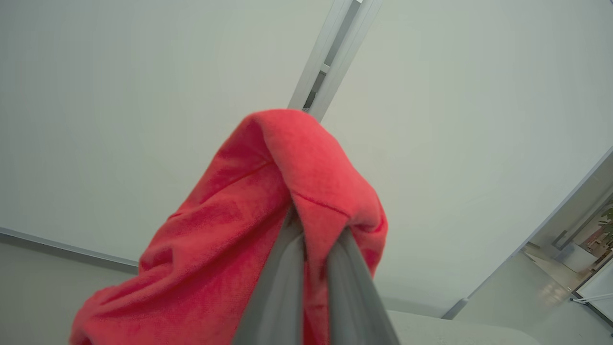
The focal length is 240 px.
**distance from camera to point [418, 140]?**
0.618 metres

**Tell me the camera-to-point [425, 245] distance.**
0.791 metres

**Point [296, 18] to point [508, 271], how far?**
2.949 metres

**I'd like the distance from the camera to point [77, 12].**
0.396 metres

